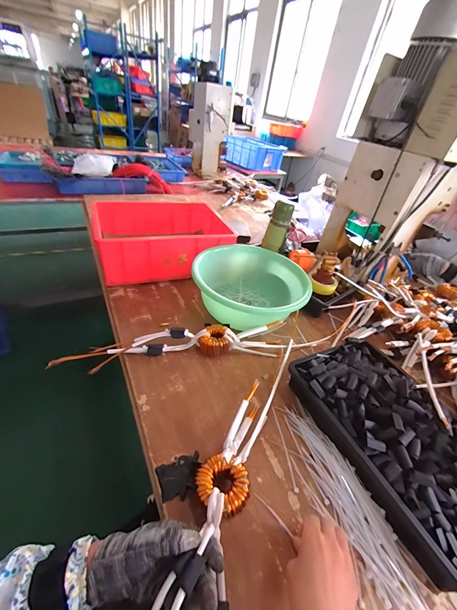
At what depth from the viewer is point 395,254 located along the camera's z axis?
822 mm

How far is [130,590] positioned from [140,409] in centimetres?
22.4

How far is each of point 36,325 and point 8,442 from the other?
0.560m

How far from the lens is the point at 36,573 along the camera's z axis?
274mm

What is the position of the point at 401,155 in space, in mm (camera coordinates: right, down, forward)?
(458, -396, 684)

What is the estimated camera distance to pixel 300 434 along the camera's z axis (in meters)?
0.472

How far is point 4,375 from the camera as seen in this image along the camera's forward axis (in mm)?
1172

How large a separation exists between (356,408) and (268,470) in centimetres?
18.3

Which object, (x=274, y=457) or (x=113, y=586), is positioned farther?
(x=274, y=457)

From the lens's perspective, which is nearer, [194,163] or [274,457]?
[274,457]

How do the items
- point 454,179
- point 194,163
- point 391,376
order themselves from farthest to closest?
point 194,163 → point 454,179 → point 391,376

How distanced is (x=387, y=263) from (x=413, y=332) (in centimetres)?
24.4

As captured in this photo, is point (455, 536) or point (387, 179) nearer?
point (455, 536)

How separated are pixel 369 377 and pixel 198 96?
1.759 metres

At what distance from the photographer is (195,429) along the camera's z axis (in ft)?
1.486

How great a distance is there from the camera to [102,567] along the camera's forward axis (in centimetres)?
28.0

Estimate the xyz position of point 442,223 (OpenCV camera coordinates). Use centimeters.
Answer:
(90.4, -34.5, 108.8)

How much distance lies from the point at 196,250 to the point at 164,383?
403mm

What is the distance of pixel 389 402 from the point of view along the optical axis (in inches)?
18.41

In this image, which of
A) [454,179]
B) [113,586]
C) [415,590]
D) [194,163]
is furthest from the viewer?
[194,163]

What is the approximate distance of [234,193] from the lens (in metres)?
1.455

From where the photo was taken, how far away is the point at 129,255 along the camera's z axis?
68.0 centimetres

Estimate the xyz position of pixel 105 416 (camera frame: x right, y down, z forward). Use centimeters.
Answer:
(-61.1, 55.3, 128.4)
